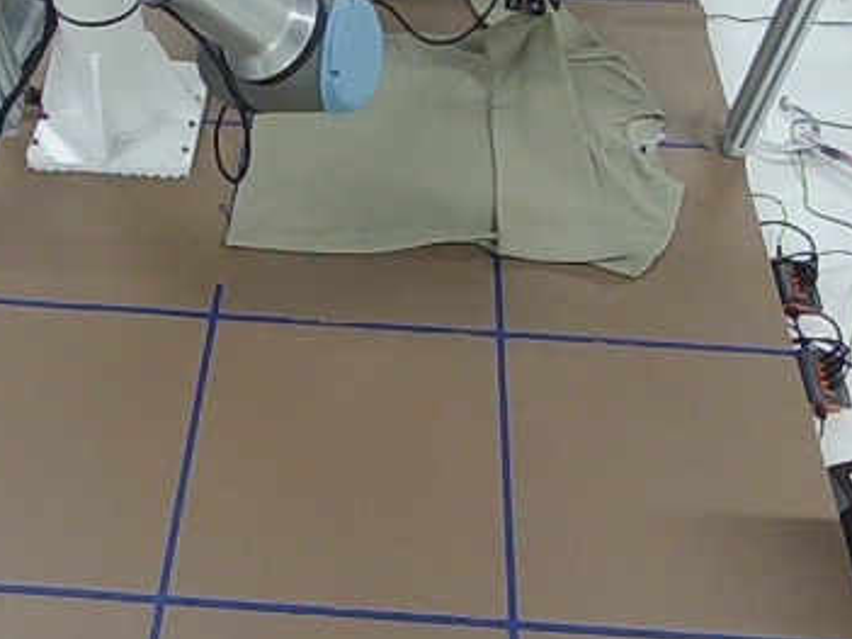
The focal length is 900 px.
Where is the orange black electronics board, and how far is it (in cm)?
(797, 283), 137.4 cm
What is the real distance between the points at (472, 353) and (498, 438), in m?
0.14
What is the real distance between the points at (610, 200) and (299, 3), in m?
0.70
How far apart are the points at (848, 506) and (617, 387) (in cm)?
31.1
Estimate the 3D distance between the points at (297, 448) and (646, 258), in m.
0.59
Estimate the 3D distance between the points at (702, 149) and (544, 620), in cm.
84.3
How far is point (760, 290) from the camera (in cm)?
127.8
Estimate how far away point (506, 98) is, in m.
1.49
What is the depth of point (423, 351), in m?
1.22
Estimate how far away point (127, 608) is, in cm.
101.5
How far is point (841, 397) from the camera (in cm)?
128.0
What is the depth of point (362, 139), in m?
1.46
